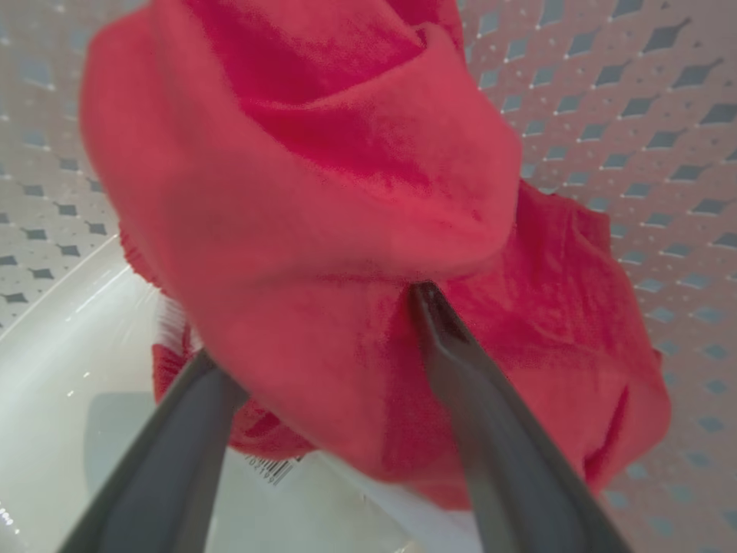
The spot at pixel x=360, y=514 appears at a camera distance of 159 millimeters.
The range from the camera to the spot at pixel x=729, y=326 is 115 millimeters.
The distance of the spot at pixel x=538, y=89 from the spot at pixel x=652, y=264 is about 71 millimeters.
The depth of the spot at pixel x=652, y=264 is 129 millimeters.
